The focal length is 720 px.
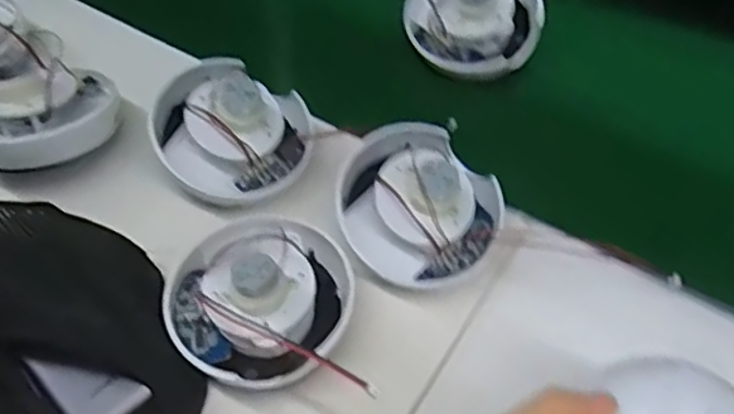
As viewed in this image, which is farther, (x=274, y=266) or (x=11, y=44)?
(x=11, y=44)

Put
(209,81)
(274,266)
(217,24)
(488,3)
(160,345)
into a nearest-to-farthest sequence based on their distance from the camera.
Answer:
1. (274,266)
2. (160,345)
3. (209,81)
4. (488,3)
5. (217,24)

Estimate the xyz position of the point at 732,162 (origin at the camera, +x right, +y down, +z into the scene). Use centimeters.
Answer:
(30.1, -3.7, 58.1)

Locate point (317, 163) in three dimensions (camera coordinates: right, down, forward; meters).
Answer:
(-0.033, -0.029, 0.490)

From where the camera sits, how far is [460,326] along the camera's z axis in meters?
0.450

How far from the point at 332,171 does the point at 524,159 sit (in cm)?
20.4

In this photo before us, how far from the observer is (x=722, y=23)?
1.888ft

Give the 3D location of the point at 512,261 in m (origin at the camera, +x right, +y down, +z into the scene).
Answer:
(0.093, 0.035, 0.458)

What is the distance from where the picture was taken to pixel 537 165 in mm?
601

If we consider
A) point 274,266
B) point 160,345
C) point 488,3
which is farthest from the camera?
point 488,3

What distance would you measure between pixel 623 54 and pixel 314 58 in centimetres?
57.7

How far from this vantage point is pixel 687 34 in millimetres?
580

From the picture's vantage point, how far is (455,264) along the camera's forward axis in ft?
1.500

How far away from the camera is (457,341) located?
17.55 inches

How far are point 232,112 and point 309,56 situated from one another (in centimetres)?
58.8

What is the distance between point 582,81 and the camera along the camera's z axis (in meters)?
0.586

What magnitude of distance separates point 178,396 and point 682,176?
16.98 inches

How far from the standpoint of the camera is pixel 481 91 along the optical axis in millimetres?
588

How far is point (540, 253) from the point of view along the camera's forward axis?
1.496 ft

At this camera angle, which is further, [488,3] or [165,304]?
[488,3]

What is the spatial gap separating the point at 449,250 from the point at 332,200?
0.266ft

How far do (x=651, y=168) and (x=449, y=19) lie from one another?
0.209 meters

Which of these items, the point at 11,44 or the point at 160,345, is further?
the point at 11,44
